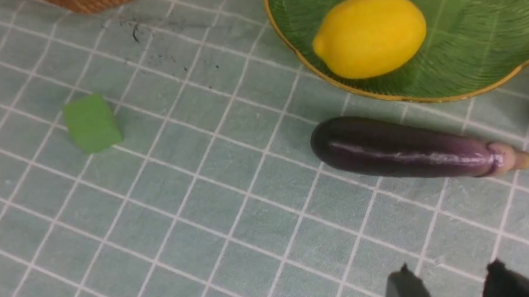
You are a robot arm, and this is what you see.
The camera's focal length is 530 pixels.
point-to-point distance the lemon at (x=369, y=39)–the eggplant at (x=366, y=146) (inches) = 3.1
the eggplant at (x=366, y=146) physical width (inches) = 1.5
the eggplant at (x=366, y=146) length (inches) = 5.9
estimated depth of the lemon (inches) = 15.4
